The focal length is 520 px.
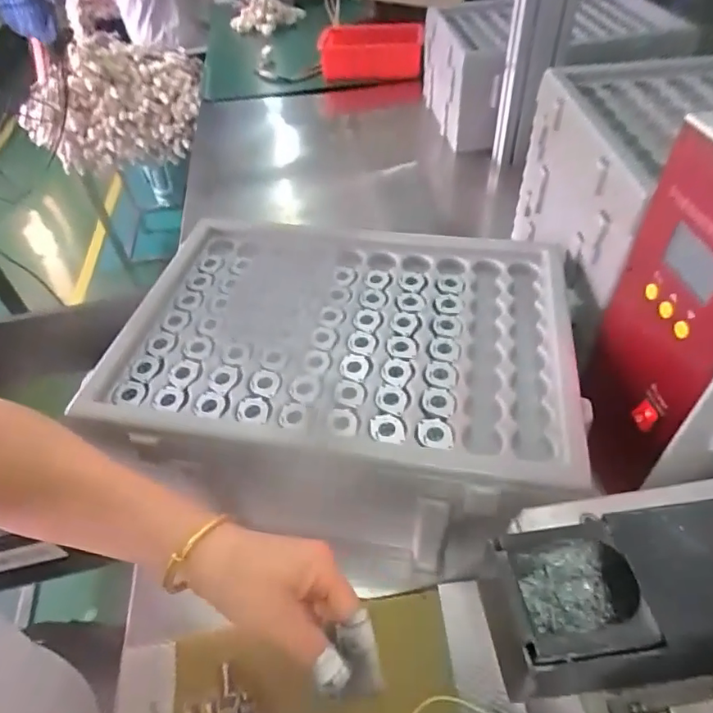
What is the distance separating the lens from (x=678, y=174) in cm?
33.6

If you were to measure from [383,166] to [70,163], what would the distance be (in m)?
1.006

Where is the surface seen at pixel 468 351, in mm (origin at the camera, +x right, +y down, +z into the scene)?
(98, -4, 450)

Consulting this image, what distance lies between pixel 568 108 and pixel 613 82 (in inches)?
3.69

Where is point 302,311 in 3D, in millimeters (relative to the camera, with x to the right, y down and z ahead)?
(-52, -43, 498)

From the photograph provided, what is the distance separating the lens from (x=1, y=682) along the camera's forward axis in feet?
0.660

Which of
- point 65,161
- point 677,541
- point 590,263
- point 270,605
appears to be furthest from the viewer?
point 65,161

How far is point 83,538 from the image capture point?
328mm

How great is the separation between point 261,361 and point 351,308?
10.3 centimetres

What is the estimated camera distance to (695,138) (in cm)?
31.3

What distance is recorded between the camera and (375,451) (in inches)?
14.51

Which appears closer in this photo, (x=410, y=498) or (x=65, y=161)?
(x=410, y=498)

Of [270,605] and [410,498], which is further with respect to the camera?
[410,498]

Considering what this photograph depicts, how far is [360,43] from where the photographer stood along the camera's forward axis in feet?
4.439

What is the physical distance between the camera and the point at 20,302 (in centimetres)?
116.3

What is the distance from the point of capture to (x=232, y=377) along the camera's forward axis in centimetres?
43.6

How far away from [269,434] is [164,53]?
1.553 m

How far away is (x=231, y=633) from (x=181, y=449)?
0.136 meters

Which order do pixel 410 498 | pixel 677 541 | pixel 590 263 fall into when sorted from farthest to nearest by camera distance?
pixel 590 263, pixel 410 498, pixel 677 541

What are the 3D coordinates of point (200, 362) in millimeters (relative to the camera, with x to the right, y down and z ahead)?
(-136, 5, 449)

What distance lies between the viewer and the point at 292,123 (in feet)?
6.712

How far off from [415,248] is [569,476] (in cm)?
29.1
